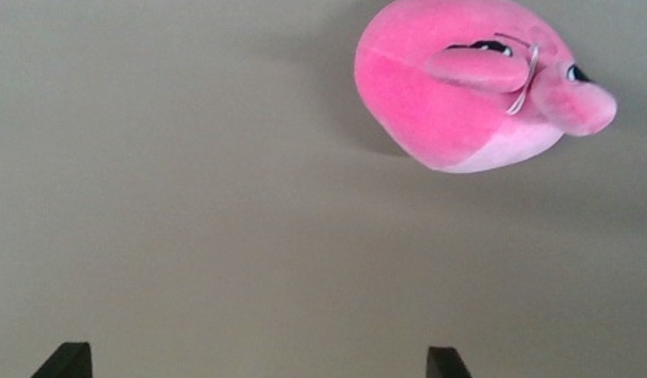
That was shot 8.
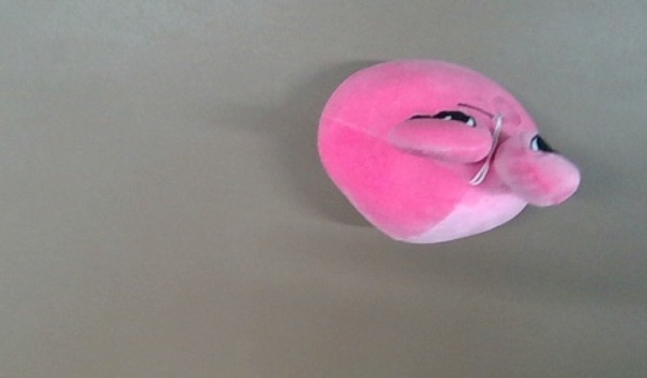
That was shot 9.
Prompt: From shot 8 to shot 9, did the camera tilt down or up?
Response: up

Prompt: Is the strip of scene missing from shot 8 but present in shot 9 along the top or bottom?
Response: top

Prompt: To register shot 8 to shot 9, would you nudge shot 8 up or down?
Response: down

